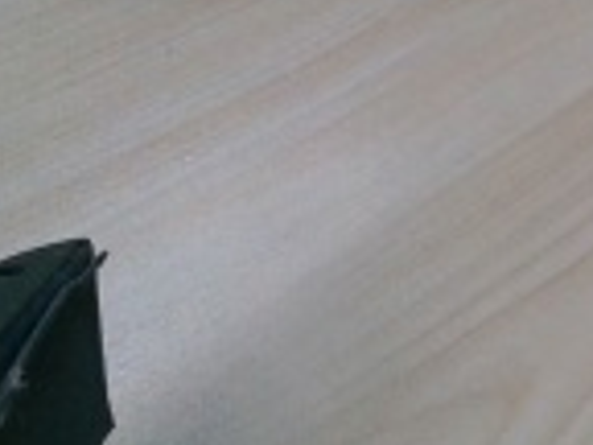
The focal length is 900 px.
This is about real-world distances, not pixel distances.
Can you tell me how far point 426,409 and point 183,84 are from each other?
0.249 feet

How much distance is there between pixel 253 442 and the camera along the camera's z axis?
5.54 inches

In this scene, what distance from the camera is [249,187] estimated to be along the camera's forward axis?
164 millimetres

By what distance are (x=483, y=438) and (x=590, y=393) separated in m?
0.024

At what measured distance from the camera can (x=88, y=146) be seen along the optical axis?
0.527 ft

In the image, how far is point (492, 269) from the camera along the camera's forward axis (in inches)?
6.61

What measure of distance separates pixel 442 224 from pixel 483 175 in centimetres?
1.6

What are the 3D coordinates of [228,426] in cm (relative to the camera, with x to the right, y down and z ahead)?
(-1.1, 3.2, 14.1)

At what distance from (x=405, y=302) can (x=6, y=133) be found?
76 millimetres

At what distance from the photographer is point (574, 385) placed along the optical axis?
0.159 meters

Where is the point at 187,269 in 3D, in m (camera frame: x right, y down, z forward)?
(-0.018, 0.008, 0.153)

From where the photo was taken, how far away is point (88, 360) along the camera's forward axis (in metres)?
0.093

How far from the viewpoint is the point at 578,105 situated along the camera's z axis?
195 mm

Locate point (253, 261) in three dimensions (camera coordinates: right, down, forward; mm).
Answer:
(-7, 7, 157)

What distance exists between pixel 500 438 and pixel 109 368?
66 millimetres

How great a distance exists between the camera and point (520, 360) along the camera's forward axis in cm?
15.9

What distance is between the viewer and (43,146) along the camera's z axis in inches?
6.25

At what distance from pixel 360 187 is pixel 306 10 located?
1.72 inches
